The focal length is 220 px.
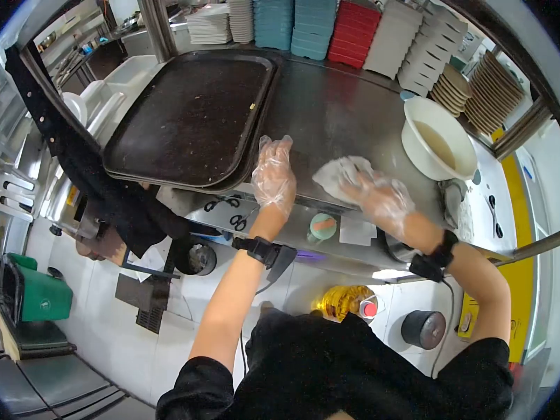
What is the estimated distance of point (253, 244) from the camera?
0.349 metres

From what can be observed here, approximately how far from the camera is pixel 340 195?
1.288ft

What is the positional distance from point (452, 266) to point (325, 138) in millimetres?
367

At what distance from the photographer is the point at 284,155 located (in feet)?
1.220

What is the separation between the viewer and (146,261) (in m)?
1.072

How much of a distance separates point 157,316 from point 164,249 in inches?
19.47

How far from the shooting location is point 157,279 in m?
1.096

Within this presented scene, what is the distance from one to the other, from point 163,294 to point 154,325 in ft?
0.885

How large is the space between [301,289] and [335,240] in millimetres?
521

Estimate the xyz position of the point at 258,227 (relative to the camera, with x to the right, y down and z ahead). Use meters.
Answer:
(-0.037, 0.030, 0.367)

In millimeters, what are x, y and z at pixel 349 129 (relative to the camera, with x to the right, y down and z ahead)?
(169, -195, 478)

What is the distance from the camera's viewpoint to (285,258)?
0.377 m

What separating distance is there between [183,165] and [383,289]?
1521 millimetres

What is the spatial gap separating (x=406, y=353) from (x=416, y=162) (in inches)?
54.44

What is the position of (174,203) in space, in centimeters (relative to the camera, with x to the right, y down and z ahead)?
(-44.9, -3.2, 83.6)

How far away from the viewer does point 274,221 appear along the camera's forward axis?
1.207ft

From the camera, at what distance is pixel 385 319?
3.946 feet

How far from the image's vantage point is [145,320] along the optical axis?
1.099m
